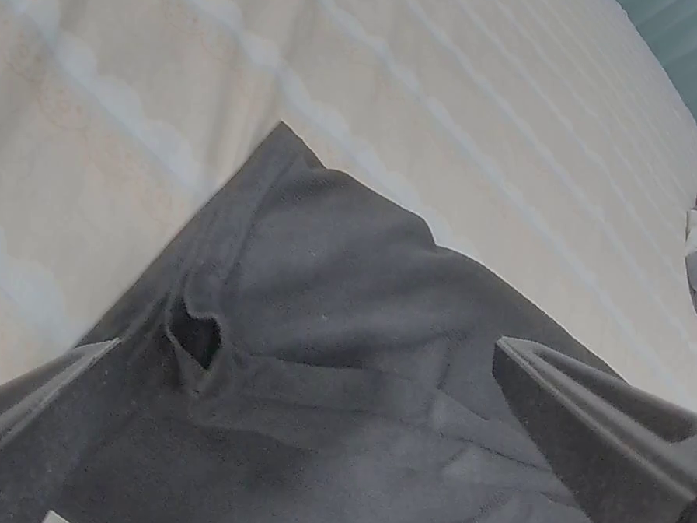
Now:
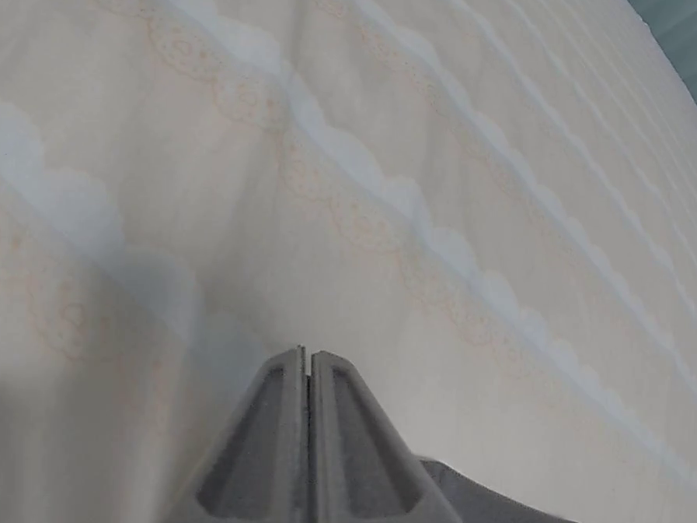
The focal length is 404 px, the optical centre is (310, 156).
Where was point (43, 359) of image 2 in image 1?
[207, 63]
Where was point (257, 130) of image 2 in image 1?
out of view
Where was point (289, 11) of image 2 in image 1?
out of view
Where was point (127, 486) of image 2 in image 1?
[241, 122]
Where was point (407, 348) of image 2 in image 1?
[379, 110]
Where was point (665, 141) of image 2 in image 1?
[617, 92]
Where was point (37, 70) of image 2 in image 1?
out of view
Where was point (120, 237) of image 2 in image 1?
[241, 26]
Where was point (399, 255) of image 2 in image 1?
[375, 69]
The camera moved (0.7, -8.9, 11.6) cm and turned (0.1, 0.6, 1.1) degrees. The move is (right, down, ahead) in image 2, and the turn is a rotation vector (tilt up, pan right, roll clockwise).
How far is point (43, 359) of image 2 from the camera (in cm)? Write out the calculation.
Match in image 1: (207, 63)
Lens distortion: too large to triangulate
Depth by eye ~ 7.4 cm
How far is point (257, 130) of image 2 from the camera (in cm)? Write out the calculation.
Match in image 1: out of view, so can't triangulate
Depth by eye ~ 12.6 cm
